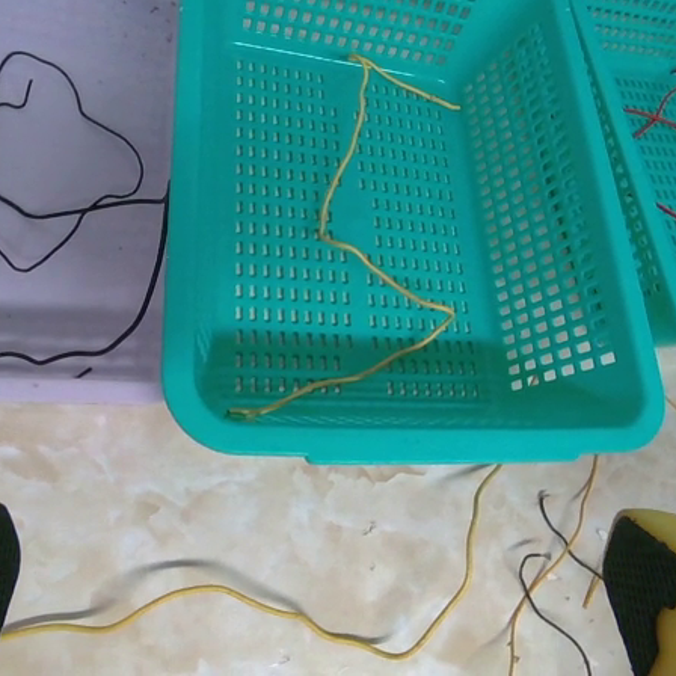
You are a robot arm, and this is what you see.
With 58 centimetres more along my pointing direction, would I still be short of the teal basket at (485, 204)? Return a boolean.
False
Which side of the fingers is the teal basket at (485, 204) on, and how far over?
Right: 13 centimetres.
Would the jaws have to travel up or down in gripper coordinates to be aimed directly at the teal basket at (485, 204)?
Down.
